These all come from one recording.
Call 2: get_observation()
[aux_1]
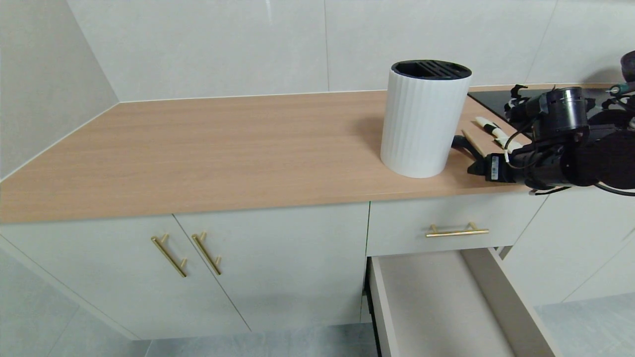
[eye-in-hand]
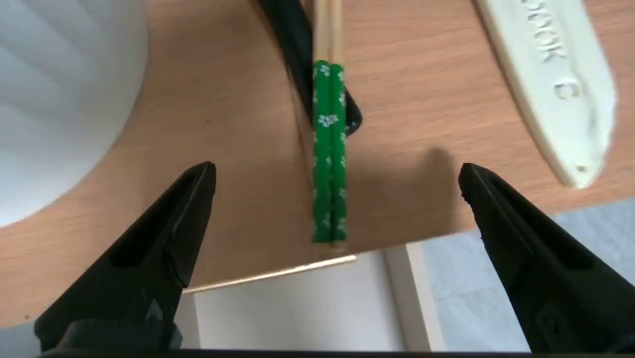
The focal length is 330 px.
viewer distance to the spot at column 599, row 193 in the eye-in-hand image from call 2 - 12.9 centimetres
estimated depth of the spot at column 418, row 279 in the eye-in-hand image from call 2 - 40.4 centimetres
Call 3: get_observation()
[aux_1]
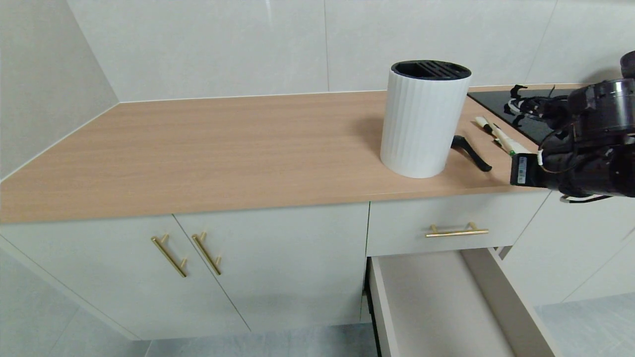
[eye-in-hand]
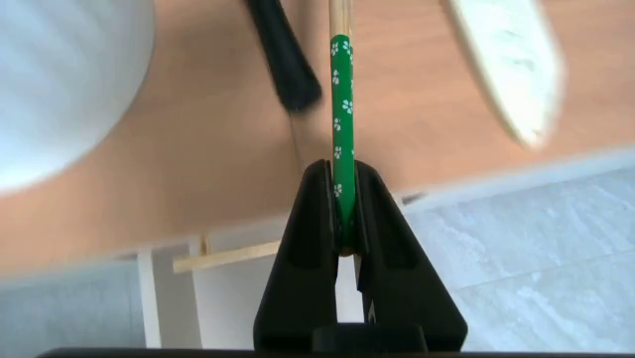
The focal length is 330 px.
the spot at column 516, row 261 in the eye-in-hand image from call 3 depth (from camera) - 90.3 centimetres
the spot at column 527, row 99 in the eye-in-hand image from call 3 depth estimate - 15.5 centimetres
